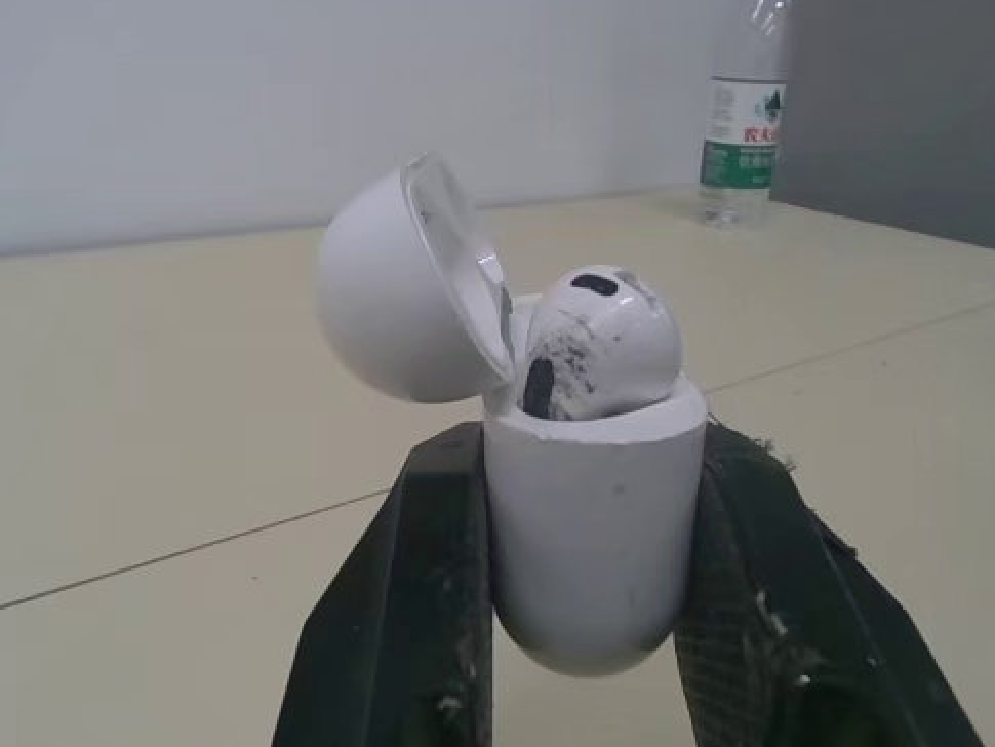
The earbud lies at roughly 3 inches from the camera.
